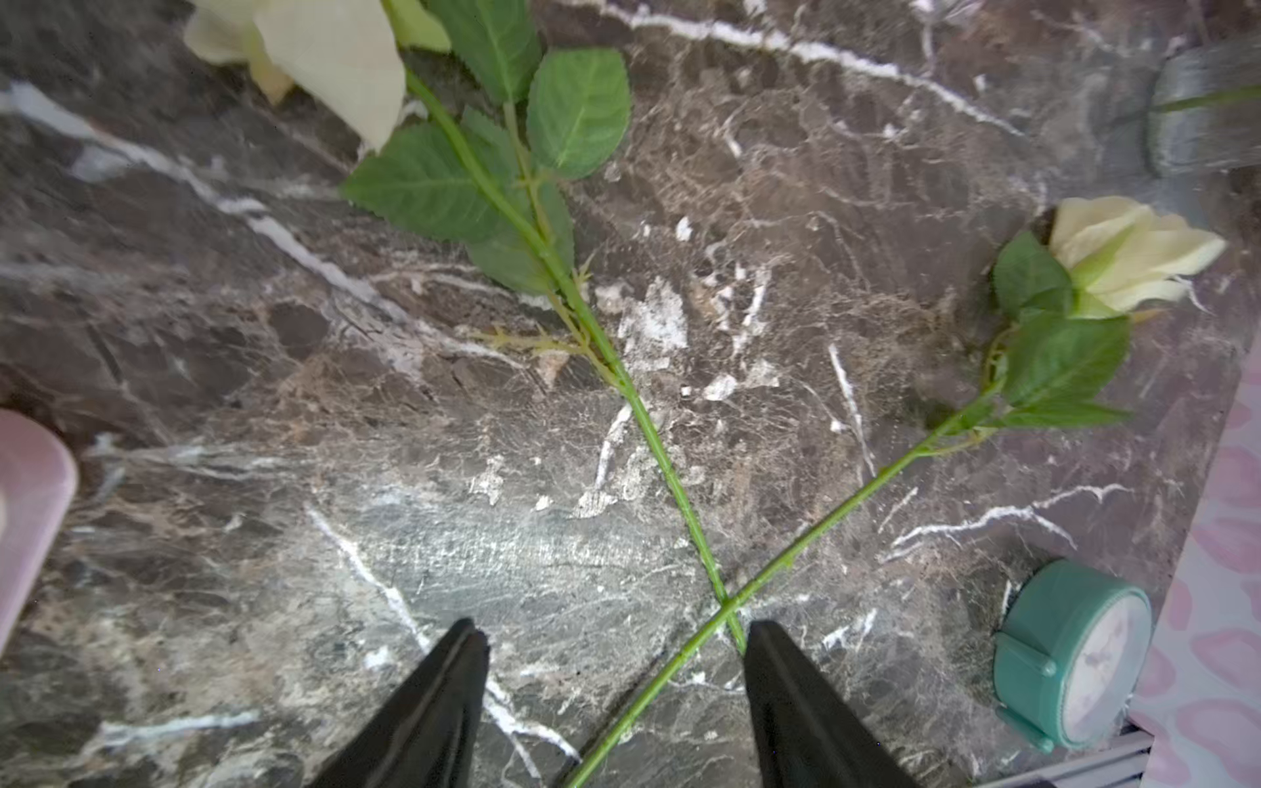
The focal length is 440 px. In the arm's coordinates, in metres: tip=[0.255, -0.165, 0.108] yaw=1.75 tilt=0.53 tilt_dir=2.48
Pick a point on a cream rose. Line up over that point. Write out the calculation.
Cream rose: at (1123, 250)
Spot straight below the gripper: (524, 497)
Error right in the image ≈ 0.317 m
Error up in the image ≈ 0.103 m
Image right, in the arm's axes = (cos(yaw), sin(yaw)) = (cos(1.75), sin(1.75)) = (-0.178, 0.984)
Image up, in the arm's axes = (-sin(yaw), cos(yaw)) = (-0.984, -0.178)
Move = error right * image right + error up * image up = 0.317 * (-0.178, 0.984) + 0.103 * (-0.984, -0.178) = (-0.158, 0.294) m
Target = tip + move = (0.255, -0.165) + (-0.158, 0.294) = (0.097, 0.129) m
Distance to move = sqrt((-0.158)^2 + 0.294^2) = 0.334 m
Lined up before the move (within 0.02 m)? 0.334 >= 0.02, so no
